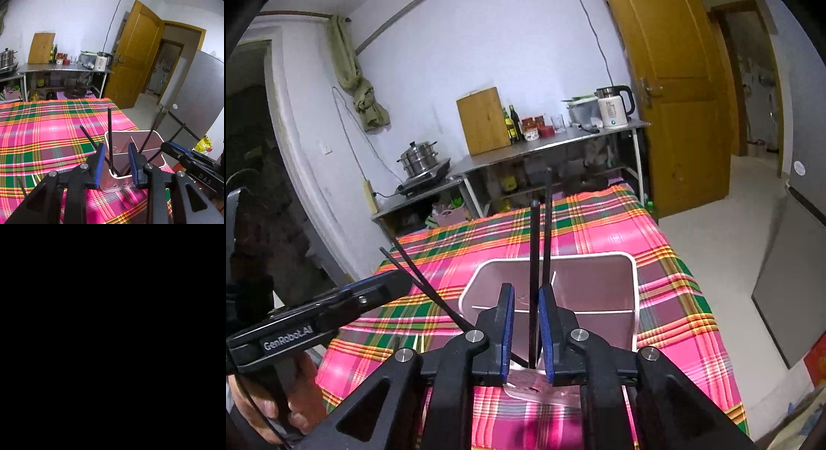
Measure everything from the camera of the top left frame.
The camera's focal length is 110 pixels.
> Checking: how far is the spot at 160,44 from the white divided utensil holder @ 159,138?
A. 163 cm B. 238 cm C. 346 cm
C.
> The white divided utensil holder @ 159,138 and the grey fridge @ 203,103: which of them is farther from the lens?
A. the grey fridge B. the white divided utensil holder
A.
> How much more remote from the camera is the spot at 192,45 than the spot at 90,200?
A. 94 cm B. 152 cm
B.
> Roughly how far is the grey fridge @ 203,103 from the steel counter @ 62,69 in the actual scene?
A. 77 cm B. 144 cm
B.
